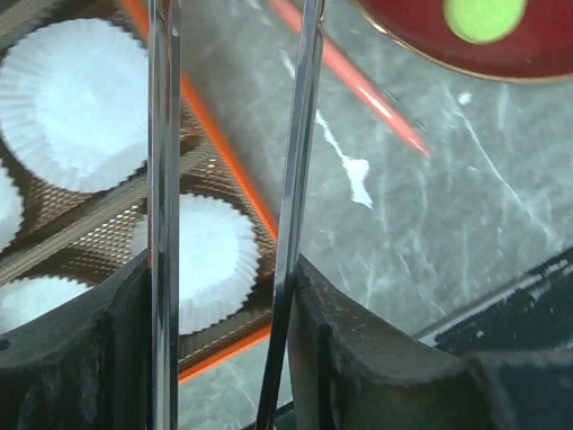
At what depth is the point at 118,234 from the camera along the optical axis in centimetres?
28.3

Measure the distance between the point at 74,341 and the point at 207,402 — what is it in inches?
11.93

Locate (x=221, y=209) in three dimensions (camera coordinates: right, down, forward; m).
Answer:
(-0.040, -0.003, 0.291)

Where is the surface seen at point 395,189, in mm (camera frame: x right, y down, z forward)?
(70, -17, 324)

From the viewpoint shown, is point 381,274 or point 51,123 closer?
point 51,123

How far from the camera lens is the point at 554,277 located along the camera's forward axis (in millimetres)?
361

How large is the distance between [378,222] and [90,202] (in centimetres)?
18.3

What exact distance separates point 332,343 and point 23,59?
24.5 centimetres

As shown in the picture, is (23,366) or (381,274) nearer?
(23,366)

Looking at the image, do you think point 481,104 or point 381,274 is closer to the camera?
point 481,104

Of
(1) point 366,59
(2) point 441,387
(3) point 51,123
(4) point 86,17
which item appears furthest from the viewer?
(1) point 366,59

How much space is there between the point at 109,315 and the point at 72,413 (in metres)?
0.02

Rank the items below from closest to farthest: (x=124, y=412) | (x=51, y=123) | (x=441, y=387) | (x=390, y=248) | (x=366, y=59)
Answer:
(x=441, y=387)
(x=124, y=412)
(x=51, y=123)
(x=366, y=59)
(x=390, y=248)

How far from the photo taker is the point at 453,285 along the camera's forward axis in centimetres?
35.3

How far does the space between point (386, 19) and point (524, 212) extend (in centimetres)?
16.2

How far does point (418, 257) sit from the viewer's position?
342 mm

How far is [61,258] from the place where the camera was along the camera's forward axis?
0.29 m

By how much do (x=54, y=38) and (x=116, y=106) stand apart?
0.05m

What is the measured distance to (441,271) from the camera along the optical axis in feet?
1.14

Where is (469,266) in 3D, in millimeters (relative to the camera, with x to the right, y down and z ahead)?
(126, 35, 350)

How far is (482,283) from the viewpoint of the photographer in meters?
0.35

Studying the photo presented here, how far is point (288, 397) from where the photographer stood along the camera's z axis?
36.2 centimetres

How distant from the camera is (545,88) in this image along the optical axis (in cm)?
31.7
